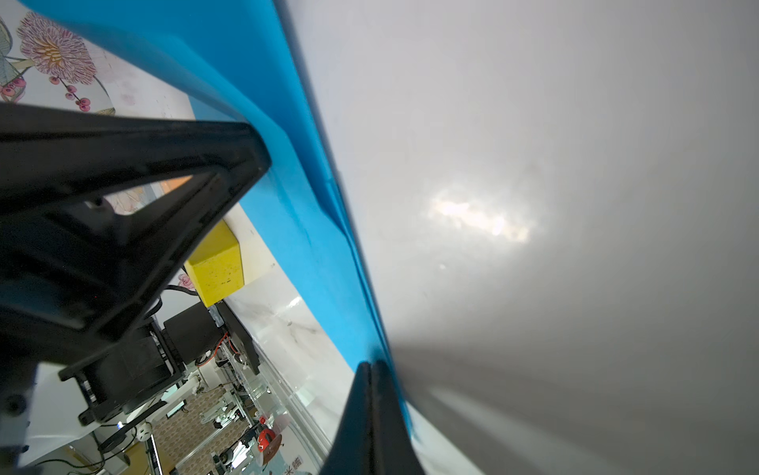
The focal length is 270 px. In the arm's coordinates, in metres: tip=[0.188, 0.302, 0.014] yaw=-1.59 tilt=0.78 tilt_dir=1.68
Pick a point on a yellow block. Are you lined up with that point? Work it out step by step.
Yellow block: at (214, 263)
Spot straight below the gripper: (377, 365)
Gap right in the image: about -0.126 m
Gap up in the image: about -0.016 m, after correcting for the viewing angle (in raw pixels, the point is above the landing spot)
Image right, in the arm's axes = (cos(yaw), sin(yaw)) = (cos(-1.59), sin(-1.59)) = (-0.019, -1.000)
Image up, in the arm's axes = (-sin(yaw), cos(yaw)) = (1.000, -0.019)
Move = gap right * image right + gap up * image up = -0.126 * (-0.019, -1.000) + (-0.016) * (1.000, -0.019) = (-0.014, 0.126) m
New position = tip + move = (0.188, 0.302) + (-0.014, 0.126) = (0.174, 0.428) m
Length of the move = sqrt((-0.014)^2 + 0.126^2) = 0.127 m
Lined up (within 0.02 m)? 0.127 >= 0.02, so no
